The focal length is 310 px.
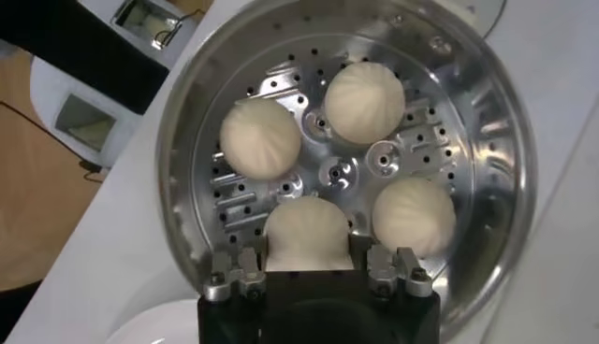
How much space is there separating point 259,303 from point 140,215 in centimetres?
36.9

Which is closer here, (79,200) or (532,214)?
(532,214)

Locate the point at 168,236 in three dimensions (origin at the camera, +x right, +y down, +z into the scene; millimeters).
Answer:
(-97, 43, 224)

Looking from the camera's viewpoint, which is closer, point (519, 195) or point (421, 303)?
point (421, 303)

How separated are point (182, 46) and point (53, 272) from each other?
2.712 ft

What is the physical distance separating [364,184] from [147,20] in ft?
3.69

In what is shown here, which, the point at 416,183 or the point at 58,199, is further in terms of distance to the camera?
the point at 58,199

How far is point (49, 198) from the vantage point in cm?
119.4

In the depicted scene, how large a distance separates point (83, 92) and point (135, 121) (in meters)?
0.18

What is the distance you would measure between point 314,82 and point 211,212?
16.5 cm

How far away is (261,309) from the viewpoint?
13.8 centimetres

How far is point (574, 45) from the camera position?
0.49 metres

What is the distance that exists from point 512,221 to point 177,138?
27.8 centimetres

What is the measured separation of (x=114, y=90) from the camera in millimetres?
876

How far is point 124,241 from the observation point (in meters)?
0.44

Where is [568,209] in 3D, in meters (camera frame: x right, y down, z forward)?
(0.411, 0.050, 0.469)

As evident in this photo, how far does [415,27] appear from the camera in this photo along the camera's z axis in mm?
272

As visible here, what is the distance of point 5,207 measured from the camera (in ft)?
3.91

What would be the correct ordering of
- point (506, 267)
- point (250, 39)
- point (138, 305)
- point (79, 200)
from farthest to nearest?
point (79, 200) → point (138, 305) → point (250, 39) → point (506, 267)

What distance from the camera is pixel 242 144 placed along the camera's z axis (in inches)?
10.27

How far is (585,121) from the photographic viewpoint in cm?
48.3

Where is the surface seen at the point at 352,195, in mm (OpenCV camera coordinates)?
(50, 18, 303)

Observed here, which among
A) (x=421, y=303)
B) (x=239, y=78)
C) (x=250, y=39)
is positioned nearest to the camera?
(x=421, y=303)
